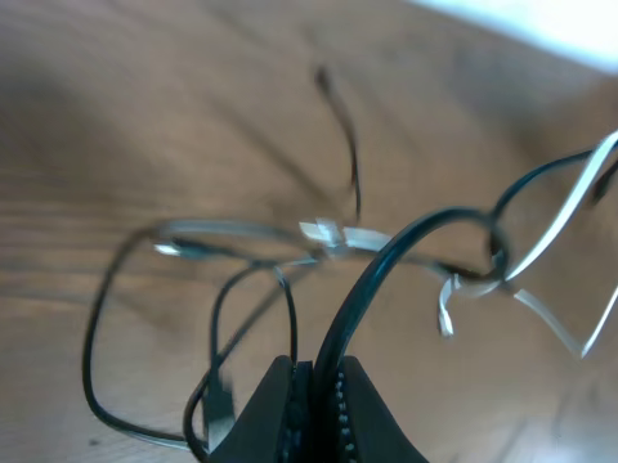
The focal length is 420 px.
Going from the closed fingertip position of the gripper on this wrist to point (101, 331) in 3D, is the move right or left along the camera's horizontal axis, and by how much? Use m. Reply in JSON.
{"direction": "left", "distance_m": 0.130}

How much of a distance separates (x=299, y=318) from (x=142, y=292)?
120mm

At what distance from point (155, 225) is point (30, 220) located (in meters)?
0.074

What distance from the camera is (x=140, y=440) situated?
0.838ft

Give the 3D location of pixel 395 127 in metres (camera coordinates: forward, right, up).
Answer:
(0.456, 0.095, 0.114)

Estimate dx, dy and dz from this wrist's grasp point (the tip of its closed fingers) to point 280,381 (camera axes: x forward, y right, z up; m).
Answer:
(-0.017, -0.006, 0.006)

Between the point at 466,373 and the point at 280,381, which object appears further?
the point at 466,373

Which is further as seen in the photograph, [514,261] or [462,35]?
[462,35]

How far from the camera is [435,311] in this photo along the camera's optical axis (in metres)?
0.412

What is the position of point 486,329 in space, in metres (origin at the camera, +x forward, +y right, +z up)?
(0.443, 0.190, -0.106)

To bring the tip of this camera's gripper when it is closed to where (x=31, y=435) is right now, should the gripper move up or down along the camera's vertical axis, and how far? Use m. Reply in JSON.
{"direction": "down", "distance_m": 0.078}

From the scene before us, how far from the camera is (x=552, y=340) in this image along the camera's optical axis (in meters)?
0.499

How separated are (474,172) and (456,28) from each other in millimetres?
228

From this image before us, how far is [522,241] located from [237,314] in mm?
389

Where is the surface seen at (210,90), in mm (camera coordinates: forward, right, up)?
(349, -82, 117)

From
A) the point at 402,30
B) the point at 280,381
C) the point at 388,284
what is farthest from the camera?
the point at 402,30

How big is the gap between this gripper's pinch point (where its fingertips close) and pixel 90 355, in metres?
0.212

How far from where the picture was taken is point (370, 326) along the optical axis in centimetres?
36.7

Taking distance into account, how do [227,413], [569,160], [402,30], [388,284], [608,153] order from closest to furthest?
[227,413] < [388,284] < [402,30] < [569,160] < [608,153]

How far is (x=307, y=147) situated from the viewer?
1.265 ft

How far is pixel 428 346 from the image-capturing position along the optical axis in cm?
39.5

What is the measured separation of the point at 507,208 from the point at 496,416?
9.88 inches

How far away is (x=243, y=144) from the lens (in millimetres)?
351

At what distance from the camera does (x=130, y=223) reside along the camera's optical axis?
0.287 meters

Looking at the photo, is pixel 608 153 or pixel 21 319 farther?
pixel 608 153

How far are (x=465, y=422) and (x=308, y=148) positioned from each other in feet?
0.979

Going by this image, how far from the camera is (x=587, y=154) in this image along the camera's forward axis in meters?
0.694
